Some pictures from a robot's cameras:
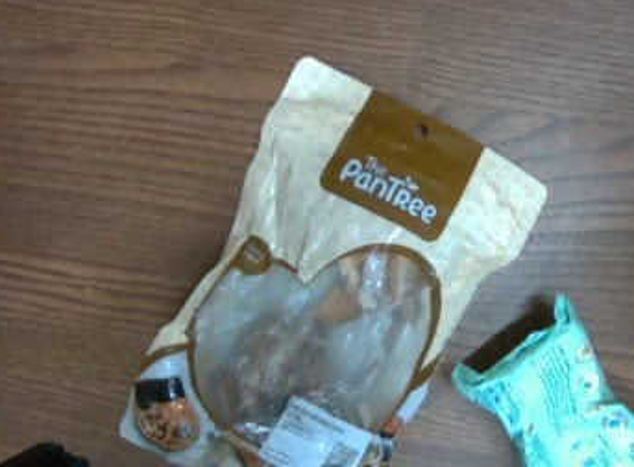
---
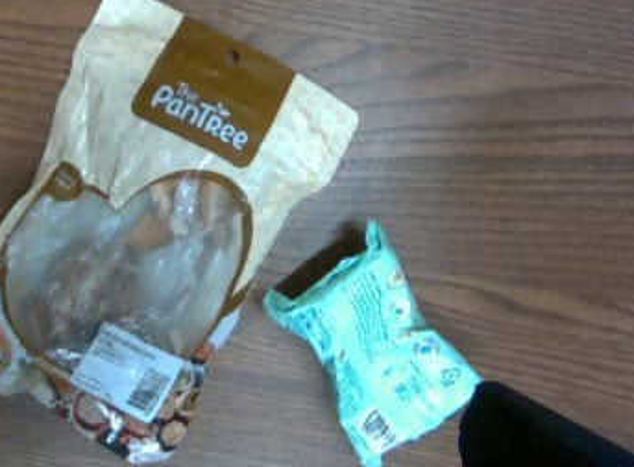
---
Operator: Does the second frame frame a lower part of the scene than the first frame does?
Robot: Yes.
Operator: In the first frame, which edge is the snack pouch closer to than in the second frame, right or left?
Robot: Right.
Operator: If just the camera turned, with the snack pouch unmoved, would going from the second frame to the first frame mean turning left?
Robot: Yes.
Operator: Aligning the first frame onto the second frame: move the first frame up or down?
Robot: Up.
